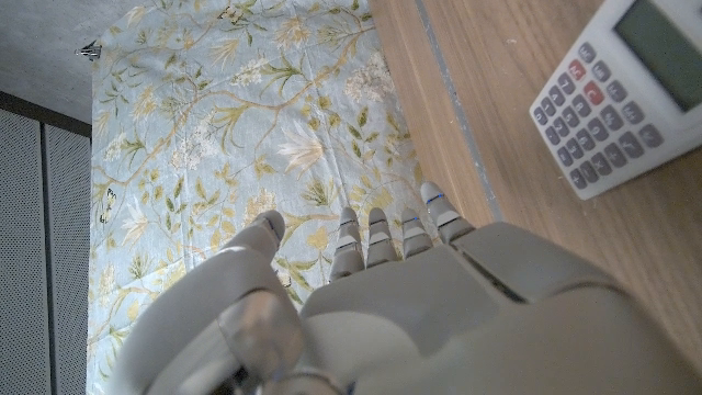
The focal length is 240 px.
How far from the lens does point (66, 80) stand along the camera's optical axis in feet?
3.789

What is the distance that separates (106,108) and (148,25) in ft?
0.921

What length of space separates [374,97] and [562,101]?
1.491ft

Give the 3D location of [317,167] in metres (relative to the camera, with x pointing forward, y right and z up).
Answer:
(0.504, -0.058, 0.069)

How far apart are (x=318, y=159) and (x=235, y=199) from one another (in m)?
0.189

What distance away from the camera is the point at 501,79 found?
173mm

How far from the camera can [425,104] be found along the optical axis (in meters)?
0.362

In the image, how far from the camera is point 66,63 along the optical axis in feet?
3.535

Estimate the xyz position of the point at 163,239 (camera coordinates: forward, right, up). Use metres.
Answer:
(0.530, -0.395, -0.072)

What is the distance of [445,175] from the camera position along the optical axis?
35.4 centimetres

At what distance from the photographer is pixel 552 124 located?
5.09 inches

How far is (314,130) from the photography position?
0.528m

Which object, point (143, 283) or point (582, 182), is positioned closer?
point (582, 182)

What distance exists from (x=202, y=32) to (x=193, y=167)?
0.399m

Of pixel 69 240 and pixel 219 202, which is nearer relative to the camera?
pixel 219 202

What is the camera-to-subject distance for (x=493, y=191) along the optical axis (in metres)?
0.232

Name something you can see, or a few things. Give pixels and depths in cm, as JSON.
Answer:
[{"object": "calculator", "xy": [625, 93], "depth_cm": 9.0}]

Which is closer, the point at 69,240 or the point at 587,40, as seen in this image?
the point at 587,40
